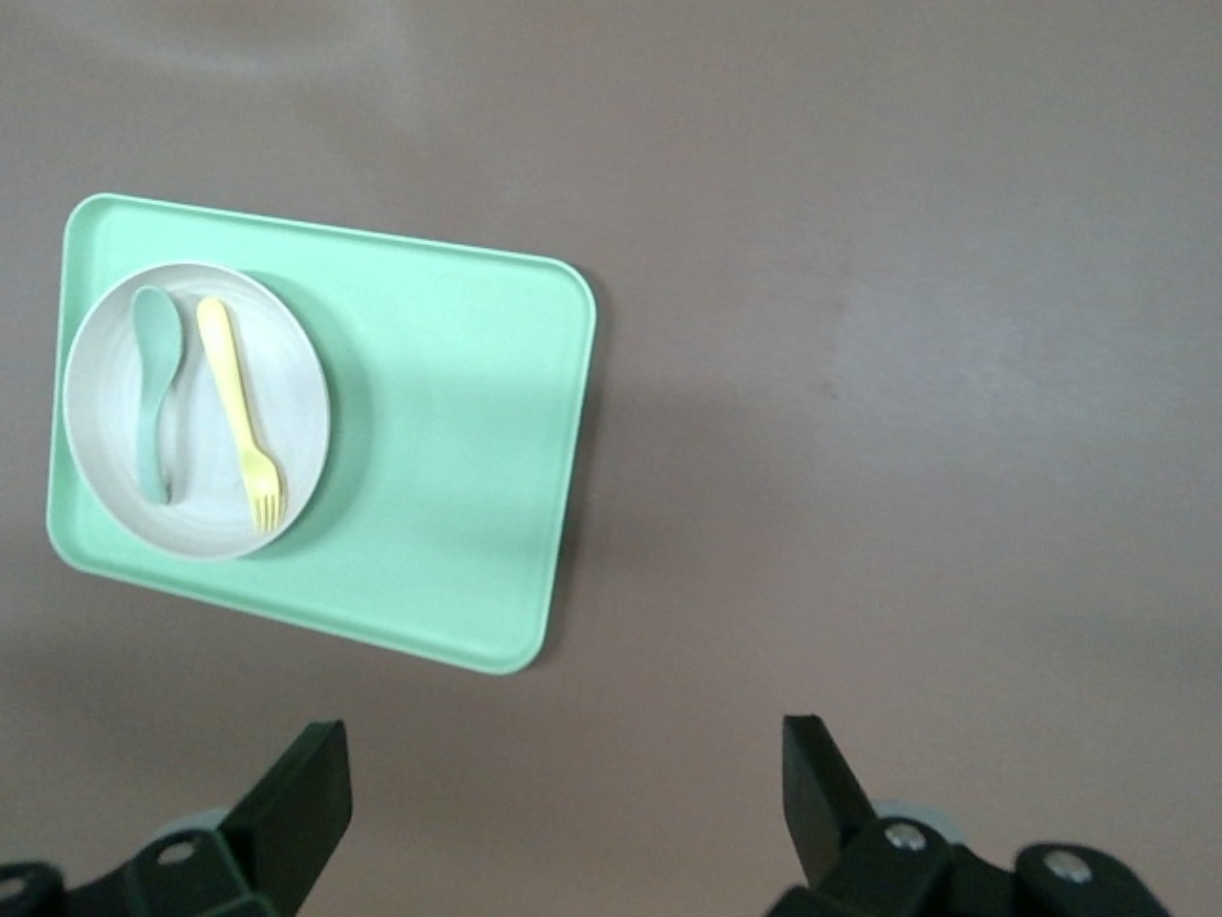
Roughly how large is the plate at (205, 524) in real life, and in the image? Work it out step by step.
Physical size ≈ 19.6 cm
Edges: (196, 264), (196, 558)
Size in the image = 558 - 264 = 294 px
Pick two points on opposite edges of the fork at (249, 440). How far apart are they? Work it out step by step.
Physical size ≈ 15.8 cm
Edges: (209, 299), (275, 528)
Size in the image = sqrt((275 - 209)^2 + (528 - 299)^2) = 238 px
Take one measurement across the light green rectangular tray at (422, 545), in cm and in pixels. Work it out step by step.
Physical size ≈ 26.8 cm
Edges: (278, 619), (337, 228)
Size in the image = sqrt((337 - 278)^2 + (619 - 228)^2) = 395 px
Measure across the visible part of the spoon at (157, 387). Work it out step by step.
Physical size ≈ 14.5 cm
Edges: (157, 287), (157, 503)
Size in the image = 503 - 287 = 216 px
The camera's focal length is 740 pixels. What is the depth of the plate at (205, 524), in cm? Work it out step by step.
Distance = focal length * physical size / size in the image = 740 * 19.6 / 294 = 49.3 cm
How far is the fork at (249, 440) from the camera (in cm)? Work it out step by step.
Distance = focal length * physical size / size in the image = 740 * 15.8 / 238 = 49.1 cm
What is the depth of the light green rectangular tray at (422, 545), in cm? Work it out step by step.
Distance = focal length * physical size / size in the image = 740 * 26.8 / 395 = 50.2 cm
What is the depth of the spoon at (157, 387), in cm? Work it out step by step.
Distance = focal length * physical size / size in the image = 740 * 14.5 / 216 = 49.7 cm
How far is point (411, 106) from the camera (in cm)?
46.2
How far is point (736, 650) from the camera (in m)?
0.456
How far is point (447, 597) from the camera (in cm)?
48.5
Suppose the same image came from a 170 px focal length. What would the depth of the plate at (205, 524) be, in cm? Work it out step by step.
Distance = focal length * physical size / size in the image = 170 * 19.6 / 294 = 11.3 cm
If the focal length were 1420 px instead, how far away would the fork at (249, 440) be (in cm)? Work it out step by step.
Distance = focal length * physical size / size in the image = 1420 * 15.8 / 238 = 94.3 cm
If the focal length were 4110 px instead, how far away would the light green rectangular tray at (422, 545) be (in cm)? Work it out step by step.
Distance = focal length * physical size / size in the image = 4110 * 26.8 / 395 = 278.9 cm
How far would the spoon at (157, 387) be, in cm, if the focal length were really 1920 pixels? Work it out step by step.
Distance = focal length * physical size / size in the image = 1920 * 14.5 / 216 = 128.9 cm
